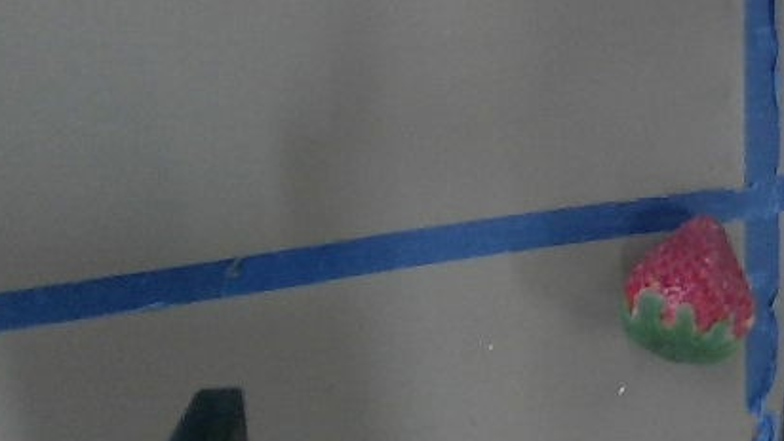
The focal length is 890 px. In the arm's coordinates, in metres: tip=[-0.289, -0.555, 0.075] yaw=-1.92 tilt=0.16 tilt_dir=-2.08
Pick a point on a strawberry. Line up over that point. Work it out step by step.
Strawberry: at (687, 291)
Going straight down, the gripper lands at: (454, 281)
Offset right in the picture: about 0.052 m
Offset up in the picture: about 0.002 m
Picture right, in the arm's axes = (cos(yaw), sin(yaw)) = (cos(-1.92), sin(-1.92)) = (-0.342, -0.940)
Picture up, in the arm's axes = (-sin(yaw), cos(yaw)) = (0.940, -0.342)
Move = offset right * picture right + offset up * picture up = 0.052 * (-0.342, -0.940) + 0.002 * (0.940, -0.342) = (-0.016, -0.050) m
Target = tip + move = (-0.289, -0.555) + (-0.016, -0.050) = (-0.305, -0.605) m
Length of the move = sqrt((-0.016)^2 + (-0.050)^2) = 0.052 m
Already lined up (within 0.02 m)? 0.052 >= 0.02, so no
